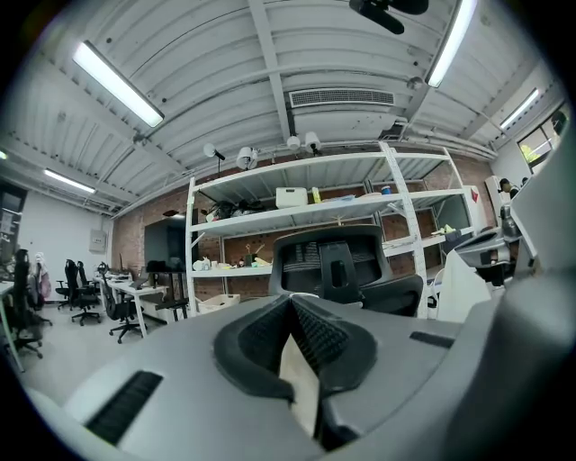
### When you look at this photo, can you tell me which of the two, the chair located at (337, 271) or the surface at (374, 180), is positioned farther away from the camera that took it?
The surface at (374, 180).

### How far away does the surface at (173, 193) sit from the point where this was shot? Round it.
Roughly 7 feet.

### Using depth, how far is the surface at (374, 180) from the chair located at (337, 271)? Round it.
Roughly 6 feet.

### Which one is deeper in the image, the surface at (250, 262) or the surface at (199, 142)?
The surface at (199, 142).

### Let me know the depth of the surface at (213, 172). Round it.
Roughly 6 feet.

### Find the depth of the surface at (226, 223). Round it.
Roughly 4 feet.

